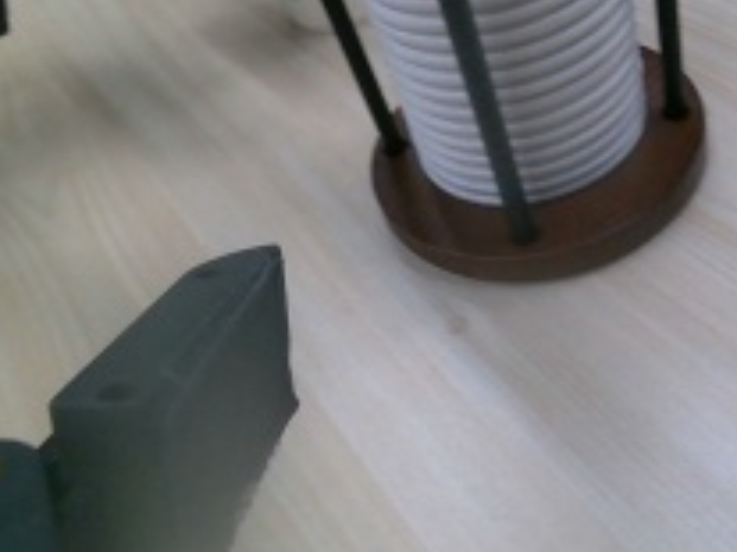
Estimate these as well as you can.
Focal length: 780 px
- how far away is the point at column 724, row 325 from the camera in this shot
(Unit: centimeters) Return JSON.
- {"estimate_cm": 18.5}
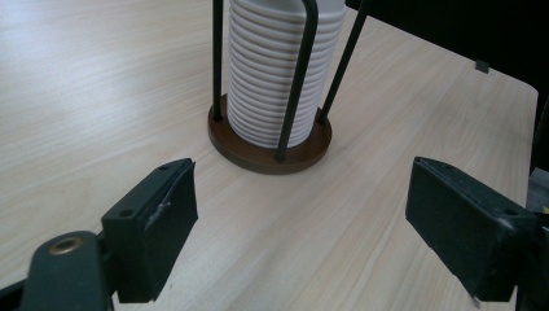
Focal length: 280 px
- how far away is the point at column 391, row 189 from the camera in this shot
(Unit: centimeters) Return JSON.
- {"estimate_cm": 22.8}
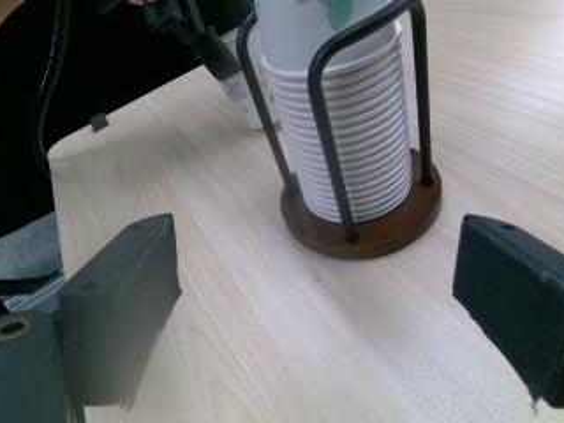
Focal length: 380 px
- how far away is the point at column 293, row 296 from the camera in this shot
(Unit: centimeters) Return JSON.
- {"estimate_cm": 22.5}
